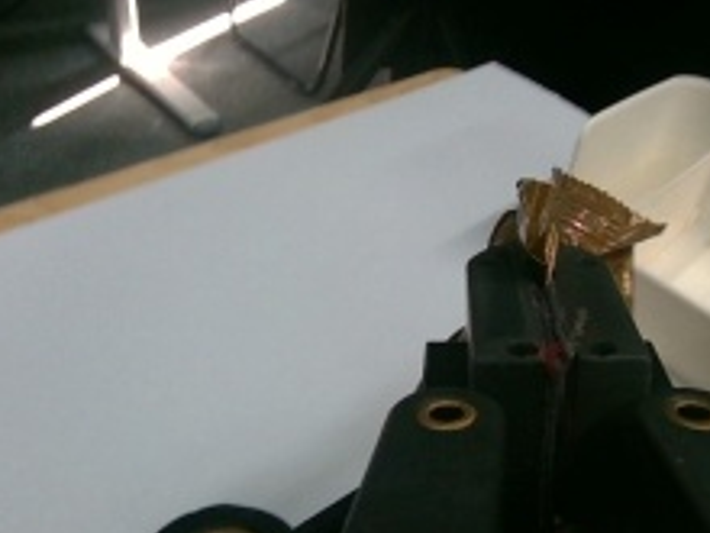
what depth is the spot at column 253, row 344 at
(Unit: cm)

32.4

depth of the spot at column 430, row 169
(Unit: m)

0.447

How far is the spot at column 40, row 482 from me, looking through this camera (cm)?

26.7

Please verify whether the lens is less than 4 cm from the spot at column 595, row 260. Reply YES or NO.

NO

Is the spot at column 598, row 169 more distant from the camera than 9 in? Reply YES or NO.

YES

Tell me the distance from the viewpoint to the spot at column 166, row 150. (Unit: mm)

1568

